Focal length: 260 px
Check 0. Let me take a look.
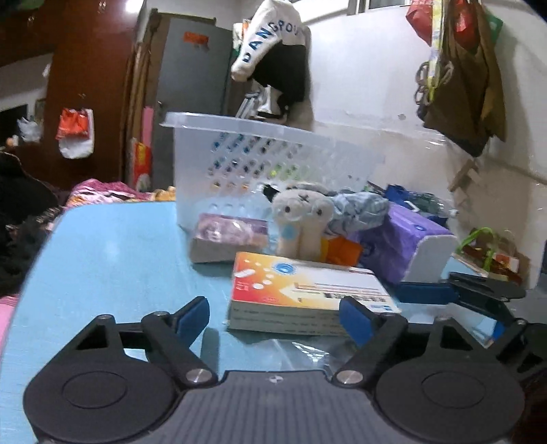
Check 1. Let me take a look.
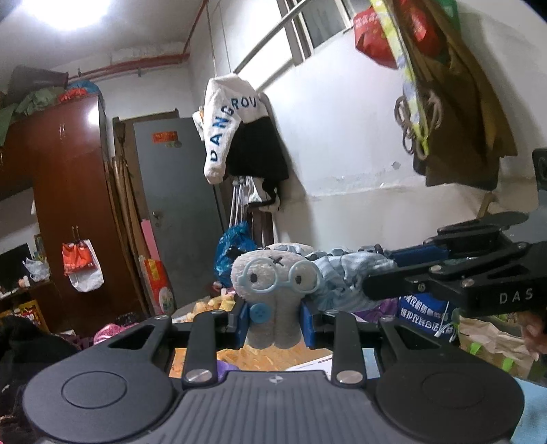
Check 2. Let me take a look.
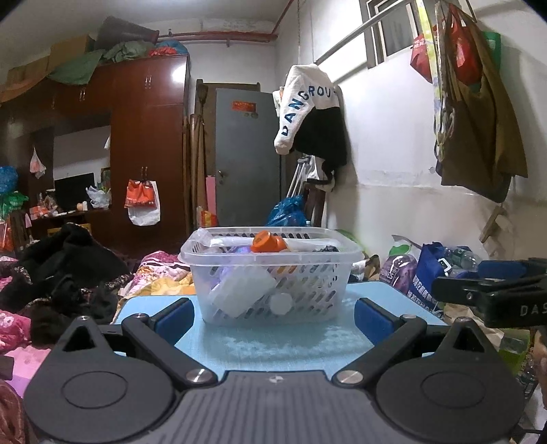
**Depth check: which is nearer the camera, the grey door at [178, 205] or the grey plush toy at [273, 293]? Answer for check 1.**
The grey plush toy

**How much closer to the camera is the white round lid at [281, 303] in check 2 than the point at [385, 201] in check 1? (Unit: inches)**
19.5 inches

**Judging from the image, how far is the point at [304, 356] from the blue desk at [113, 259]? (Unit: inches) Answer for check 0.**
About 7.3 inches

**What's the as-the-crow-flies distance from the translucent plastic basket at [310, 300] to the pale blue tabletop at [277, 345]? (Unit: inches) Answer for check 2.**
About 3.6 inches

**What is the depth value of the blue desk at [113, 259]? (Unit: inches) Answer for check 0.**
About 7.9 inches

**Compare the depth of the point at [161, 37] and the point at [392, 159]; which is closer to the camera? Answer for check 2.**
The point at [392, 159]

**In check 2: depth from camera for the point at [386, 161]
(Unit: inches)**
About 45.3 inches

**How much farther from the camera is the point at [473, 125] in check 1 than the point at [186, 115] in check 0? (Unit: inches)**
7.4 inches

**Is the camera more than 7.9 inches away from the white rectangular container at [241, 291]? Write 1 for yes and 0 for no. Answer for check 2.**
1

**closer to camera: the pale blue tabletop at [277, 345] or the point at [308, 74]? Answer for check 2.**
The pale blue tabletop at [277, 345]

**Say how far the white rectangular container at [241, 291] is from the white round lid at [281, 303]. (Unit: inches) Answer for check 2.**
About 2.7 inches

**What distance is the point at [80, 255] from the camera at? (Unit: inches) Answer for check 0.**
About 7.6 inches

